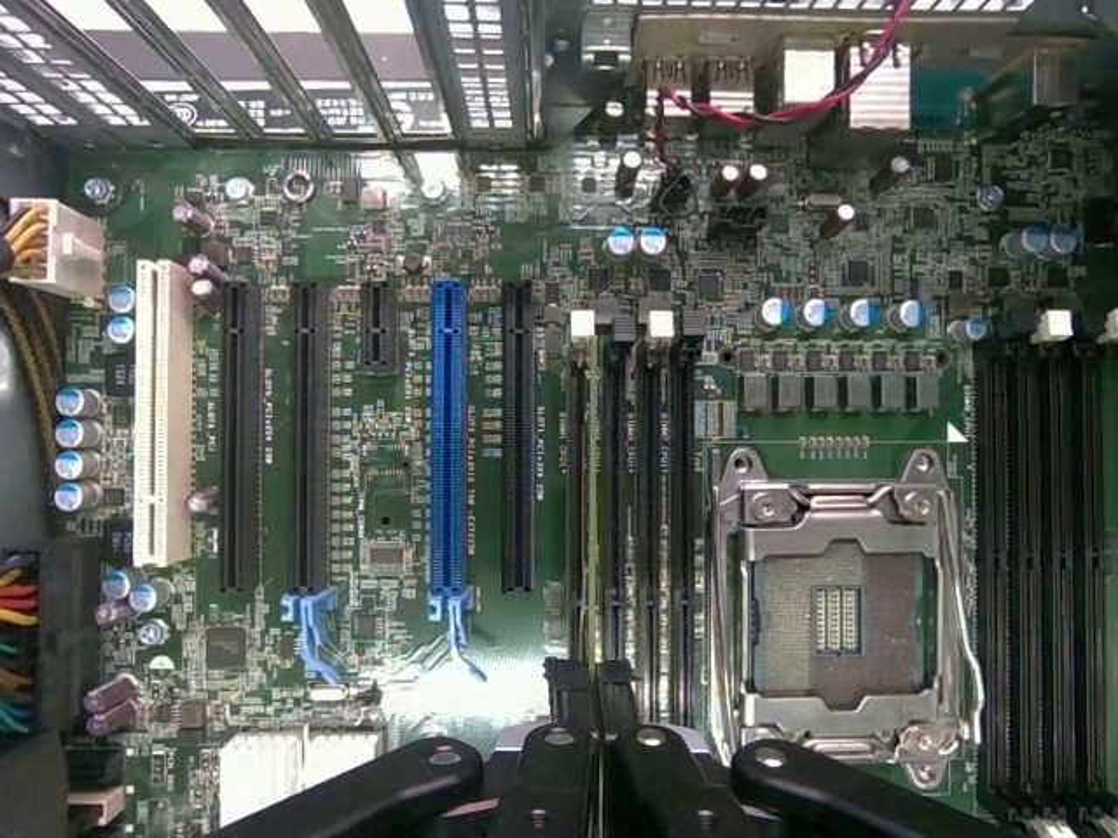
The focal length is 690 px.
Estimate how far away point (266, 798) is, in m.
0.198
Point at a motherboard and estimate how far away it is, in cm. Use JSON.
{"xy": [654, 428], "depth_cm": 21.1}
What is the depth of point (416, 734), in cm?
20.8
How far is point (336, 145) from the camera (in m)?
0.209
